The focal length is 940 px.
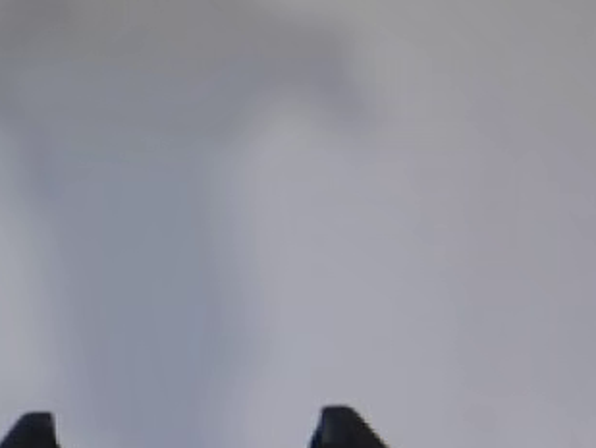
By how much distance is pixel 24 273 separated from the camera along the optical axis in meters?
0.357

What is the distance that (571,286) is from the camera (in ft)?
1.343

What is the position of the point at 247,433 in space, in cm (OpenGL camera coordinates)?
(-2.0, -8.3, -37.2)

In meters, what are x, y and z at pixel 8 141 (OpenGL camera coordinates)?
(-0.112, 0.032, -0.359)

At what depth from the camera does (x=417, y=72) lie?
0.400 meters

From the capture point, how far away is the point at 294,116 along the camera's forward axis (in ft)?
1.269

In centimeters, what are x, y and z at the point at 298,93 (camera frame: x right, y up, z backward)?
(0.0, 5.3, -38.8)

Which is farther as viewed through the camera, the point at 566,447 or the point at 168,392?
the point at 566,447

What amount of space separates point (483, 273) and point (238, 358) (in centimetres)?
10.8

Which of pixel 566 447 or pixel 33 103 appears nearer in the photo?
pixel 33 103

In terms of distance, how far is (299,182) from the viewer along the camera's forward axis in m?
0.385

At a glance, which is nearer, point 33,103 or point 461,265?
point 33,103

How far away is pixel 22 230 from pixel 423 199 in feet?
0.534

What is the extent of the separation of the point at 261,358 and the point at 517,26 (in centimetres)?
17.6

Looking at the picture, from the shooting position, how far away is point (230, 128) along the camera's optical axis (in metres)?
0.380

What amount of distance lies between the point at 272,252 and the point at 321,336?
39mm

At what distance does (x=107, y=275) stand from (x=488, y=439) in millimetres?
169

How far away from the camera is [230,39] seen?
383mm

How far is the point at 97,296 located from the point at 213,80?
9.8 cm

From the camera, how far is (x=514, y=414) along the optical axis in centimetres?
39.9

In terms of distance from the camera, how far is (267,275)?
0.379 meters
